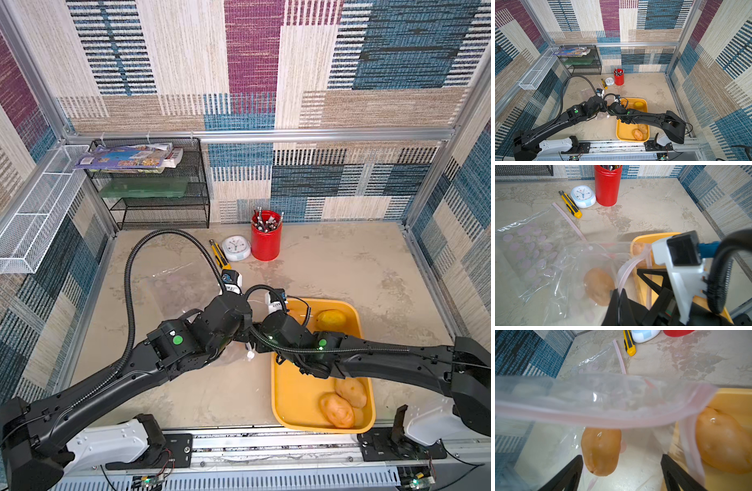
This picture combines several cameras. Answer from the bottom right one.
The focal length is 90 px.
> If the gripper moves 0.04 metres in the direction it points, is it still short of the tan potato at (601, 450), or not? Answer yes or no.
no
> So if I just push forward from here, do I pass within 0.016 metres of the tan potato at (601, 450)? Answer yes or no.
no
